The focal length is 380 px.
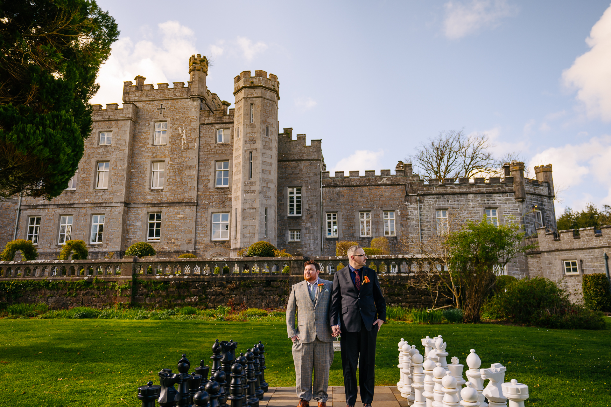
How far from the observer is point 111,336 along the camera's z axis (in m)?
8.51

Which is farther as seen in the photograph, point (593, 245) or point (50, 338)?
point (593, 245)

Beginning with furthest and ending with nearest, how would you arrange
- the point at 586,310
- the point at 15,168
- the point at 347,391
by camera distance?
the point at 586,310, the point at 15,168, the point at 347,391

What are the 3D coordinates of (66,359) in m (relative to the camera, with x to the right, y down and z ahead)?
(-4.13, 2.70, 6.49)

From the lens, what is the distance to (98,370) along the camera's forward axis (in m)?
5.83

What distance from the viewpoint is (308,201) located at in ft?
80.2

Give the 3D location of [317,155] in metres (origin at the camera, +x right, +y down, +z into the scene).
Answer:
(0.81, -3.18, 24.81)

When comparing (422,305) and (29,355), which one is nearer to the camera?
(29,355)

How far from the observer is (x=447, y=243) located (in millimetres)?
12070

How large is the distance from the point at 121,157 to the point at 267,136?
10.0 metres

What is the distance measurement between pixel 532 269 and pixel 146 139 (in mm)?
26352

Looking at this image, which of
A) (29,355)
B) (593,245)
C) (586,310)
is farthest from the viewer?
(593,245)

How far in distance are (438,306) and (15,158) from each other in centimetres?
1233

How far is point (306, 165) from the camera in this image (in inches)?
978

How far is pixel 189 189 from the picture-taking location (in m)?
24.3

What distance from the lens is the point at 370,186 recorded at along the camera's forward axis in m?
24.9

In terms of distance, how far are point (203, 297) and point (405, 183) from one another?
1571 cm

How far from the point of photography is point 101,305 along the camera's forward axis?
13969mm

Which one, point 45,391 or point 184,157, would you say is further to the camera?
point 184,157

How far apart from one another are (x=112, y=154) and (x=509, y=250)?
77.7 ft

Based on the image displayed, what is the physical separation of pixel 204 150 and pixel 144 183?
4.49 metres

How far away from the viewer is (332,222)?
24.7 metres

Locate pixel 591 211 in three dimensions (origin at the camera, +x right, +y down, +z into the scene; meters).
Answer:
(27.34, 0.81, 35.88)
